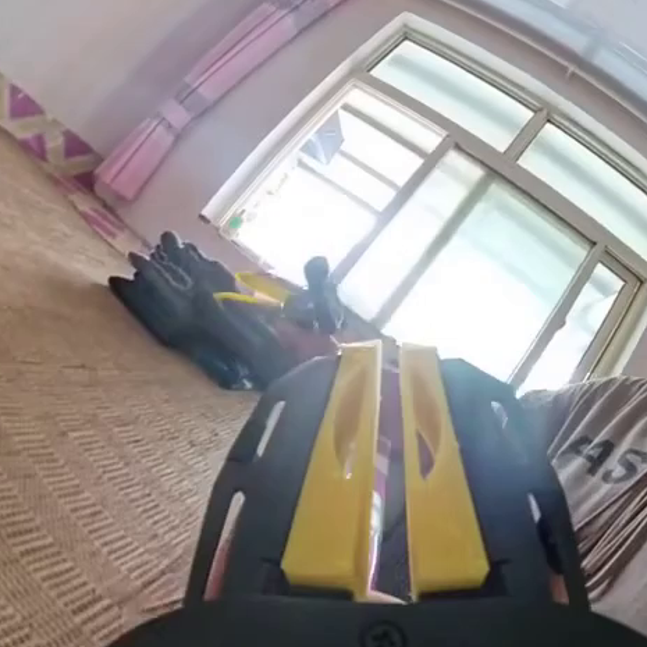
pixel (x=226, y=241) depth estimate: 2.2 m
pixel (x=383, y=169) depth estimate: 2.3 m
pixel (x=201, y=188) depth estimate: 2.2 m
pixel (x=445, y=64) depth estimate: 2.3 m
